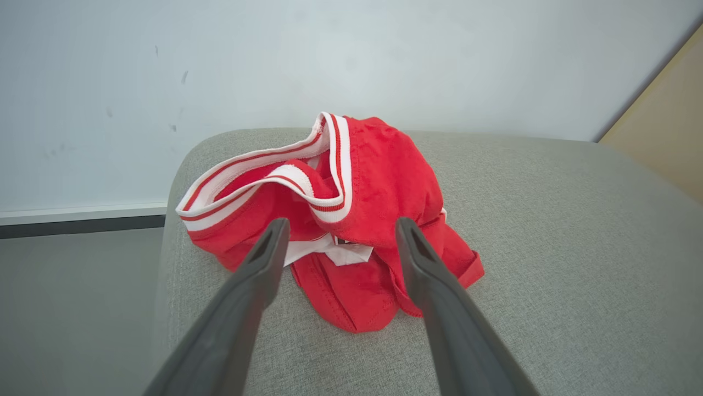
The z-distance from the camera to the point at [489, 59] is 49.5 centimetres.
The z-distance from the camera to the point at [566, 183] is 34.2 centimetres.
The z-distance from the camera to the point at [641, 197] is 35.1 centimetres.
